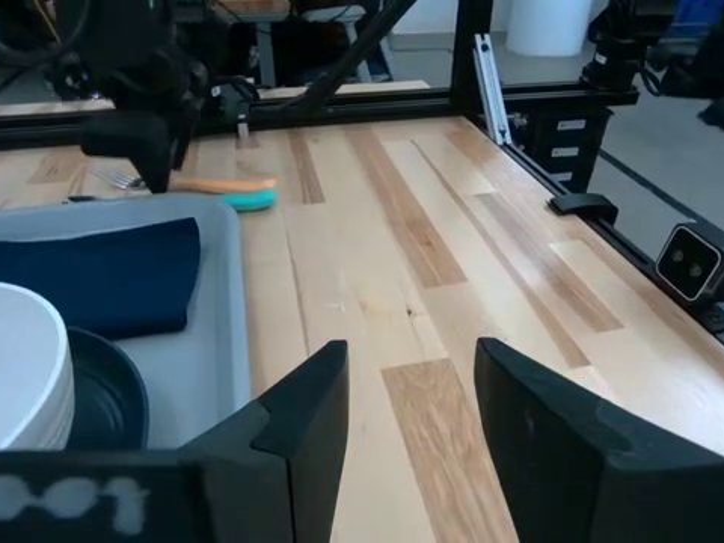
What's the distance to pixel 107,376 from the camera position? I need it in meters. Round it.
0.28 meters.
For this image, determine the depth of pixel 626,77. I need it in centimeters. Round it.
About 74 centimeters from the camera.
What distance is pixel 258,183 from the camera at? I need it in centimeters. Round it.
About 52 centimeters.
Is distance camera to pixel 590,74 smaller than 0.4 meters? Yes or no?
No
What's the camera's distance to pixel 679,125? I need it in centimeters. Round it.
Close to 309 centimeters.
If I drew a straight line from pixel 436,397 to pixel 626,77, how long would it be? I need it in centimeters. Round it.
Around 69 centimeters, point to point.
